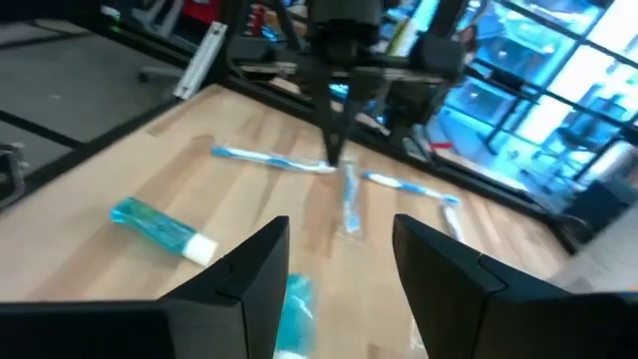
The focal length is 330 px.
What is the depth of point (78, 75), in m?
2.00
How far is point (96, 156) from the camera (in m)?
0.34
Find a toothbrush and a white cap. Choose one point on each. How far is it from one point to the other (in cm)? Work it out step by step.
Toothbrush: at (222, 151), depth ≈ 43.0 cm
White cap: at (200, 247), depth ≈ 27.6 cm
Offset across the image ≈ 9.8 cm
Depth offset = 43.0 - 27.6 = 15.4 cm
Distance = √(offset across the image² + depth offset²) = √(9.8² + 15.4²) = 18.3 cm
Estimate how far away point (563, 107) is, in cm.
403.9
